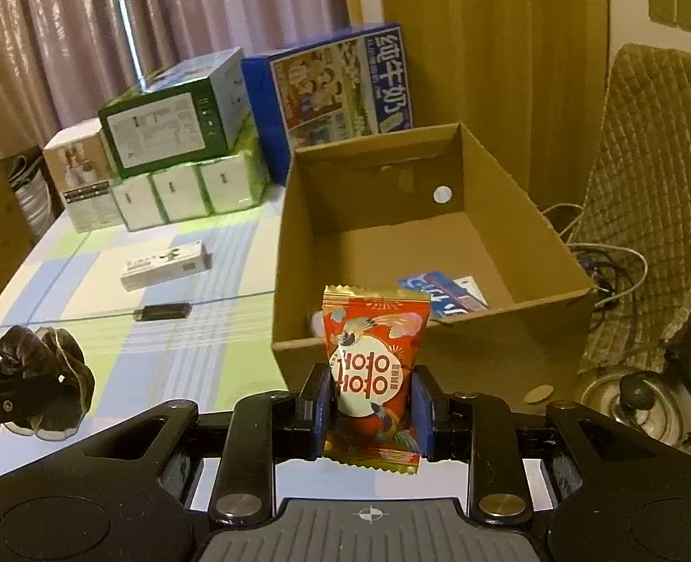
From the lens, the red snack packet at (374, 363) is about five inches away.
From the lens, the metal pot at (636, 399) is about seventeen inches away.
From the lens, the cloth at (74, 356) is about eight inches away.
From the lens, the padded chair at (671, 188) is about twenty-four inches away.
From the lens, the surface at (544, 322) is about eleven inches away.
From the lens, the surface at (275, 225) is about twenty-six inches away.
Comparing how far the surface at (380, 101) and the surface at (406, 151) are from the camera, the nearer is the surface at (406, 151).
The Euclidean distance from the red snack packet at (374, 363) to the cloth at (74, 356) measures six inches.
